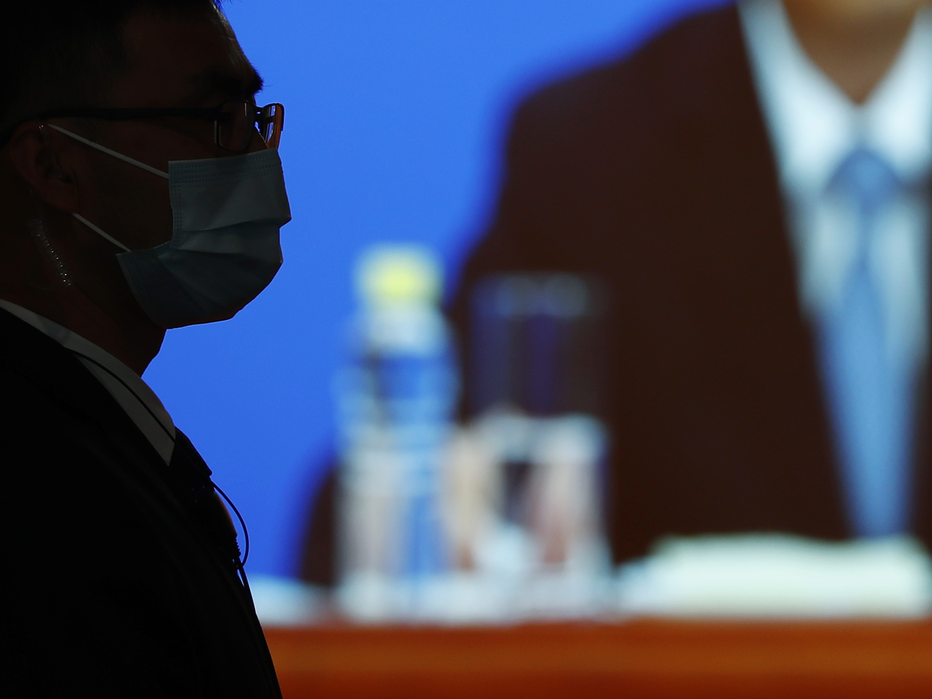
estimated width of the man's face mask	0.16 m
length (the eyeglasses)	0.16 m
real distance the man's face mask at x=205, y=235 to the eyeglasses at x=219, y=119	0.07 m
